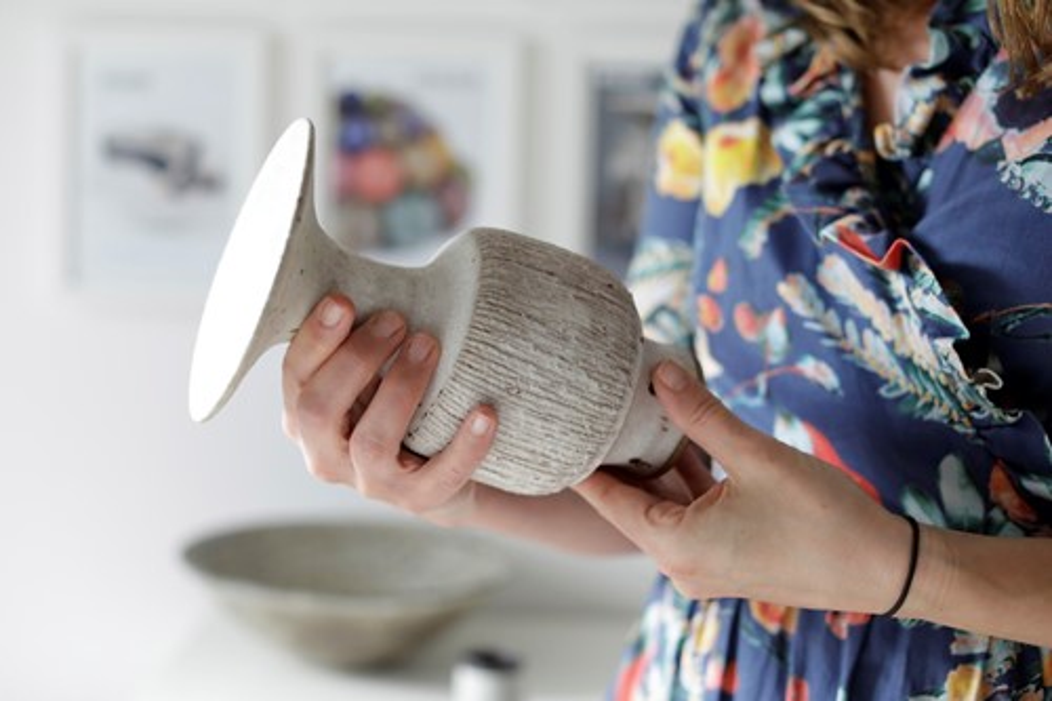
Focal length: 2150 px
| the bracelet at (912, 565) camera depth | 42.2 inches |
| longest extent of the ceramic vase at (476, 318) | 9.5 inches |
